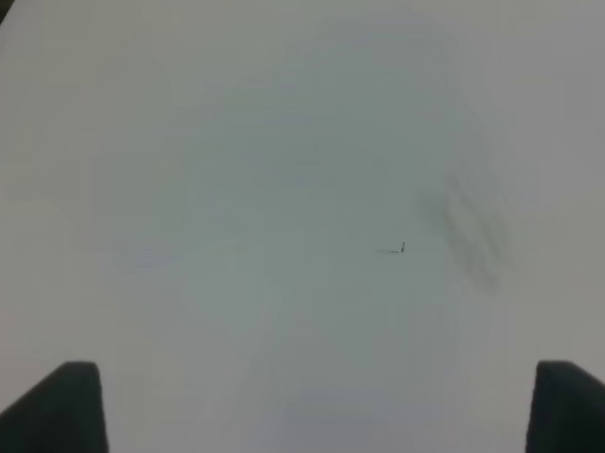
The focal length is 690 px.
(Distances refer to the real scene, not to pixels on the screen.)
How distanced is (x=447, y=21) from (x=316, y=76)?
114 millimetres

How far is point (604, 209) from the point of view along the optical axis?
43.0 cm

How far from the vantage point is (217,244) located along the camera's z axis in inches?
16.47

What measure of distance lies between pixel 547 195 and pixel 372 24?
0.186 m

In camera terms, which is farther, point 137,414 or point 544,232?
point 544,232

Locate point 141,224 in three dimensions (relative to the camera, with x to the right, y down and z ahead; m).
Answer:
(-0.099, -0.001, 0.427)

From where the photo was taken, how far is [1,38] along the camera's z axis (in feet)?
1.686

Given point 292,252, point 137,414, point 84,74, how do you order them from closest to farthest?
point 137,414
point 292,252
point 84,74

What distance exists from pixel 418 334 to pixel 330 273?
0.061m

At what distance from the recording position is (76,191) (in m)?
0.440

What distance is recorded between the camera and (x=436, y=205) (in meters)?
0.432

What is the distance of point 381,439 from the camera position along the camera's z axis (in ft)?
1.172

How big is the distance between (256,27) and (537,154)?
223mm

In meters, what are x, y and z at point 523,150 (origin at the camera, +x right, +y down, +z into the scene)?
(0.144, -0.050, 0.455)

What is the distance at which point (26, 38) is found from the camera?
513 millimetres

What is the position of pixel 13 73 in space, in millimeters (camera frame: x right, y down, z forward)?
(-206, -109, 495)

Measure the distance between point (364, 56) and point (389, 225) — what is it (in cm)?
14.5

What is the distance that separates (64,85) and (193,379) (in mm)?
240

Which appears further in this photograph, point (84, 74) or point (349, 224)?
point (84, 74)

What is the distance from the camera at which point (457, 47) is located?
19.90 inches

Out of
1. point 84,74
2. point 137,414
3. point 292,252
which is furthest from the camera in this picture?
point 84,74

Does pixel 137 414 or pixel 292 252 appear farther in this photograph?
pixel 292 252

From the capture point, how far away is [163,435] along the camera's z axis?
359mm
